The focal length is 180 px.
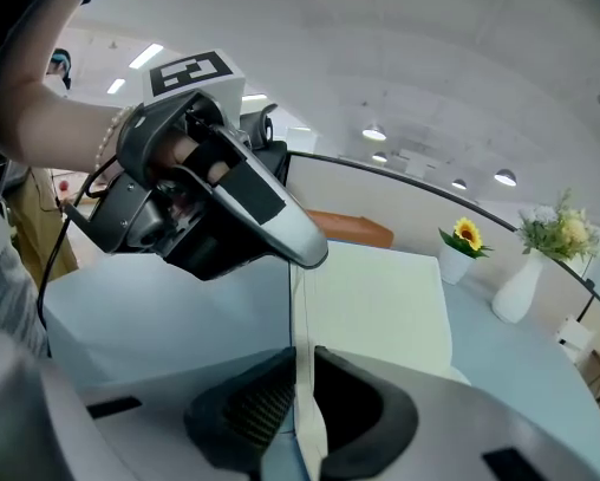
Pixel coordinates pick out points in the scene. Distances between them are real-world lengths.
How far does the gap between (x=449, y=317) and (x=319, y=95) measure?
4355mm

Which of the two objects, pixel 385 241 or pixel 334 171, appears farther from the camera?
pixel 334 171

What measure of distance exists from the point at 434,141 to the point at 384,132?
1406 mm

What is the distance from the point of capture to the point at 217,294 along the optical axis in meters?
0.211

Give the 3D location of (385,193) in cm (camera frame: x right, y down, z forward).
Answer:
(31.7, -18.2, 62.2)

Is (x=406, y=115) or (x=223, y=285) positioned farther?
(x=406, y=115)

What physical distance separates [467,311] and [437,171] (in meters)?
5.479

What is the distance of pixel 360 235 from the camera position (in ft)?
1.232

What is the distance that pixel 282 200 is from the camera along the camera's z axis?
0.112 m

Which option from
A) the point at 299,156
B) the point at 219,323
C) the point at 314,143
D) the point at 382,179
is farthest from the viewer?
the point at 314,143

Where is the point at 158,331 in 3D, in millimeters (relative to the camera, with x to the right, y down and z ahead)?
(-144, 88, 140)

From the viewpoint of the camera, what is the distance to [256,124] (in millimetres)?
596

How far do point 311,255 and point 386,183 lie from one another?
629mm

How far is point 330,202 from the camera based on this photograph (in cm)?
72.0

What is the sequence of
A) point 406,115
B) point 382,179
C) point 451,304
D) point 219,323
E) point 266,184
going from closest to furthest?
point 266,184
point 219,323
point 451,304
point 382,179
point 406,115

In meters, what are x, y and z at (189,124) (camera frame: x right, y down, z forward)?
(-0.081, -0.086, 0.109)

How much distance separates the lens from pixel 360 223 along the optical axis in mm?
472

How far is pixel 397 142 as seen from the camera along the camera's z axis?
3931 millimetres

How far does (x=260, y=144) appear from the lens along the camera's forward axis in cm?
61.2

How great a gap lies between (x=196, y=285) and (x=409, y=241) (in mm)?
689

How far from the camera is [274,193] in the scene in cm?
11.1

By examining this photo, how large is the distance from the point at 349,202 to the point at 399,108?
3.966 metres

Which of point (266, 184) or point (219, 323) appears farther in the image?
point (219, 323)
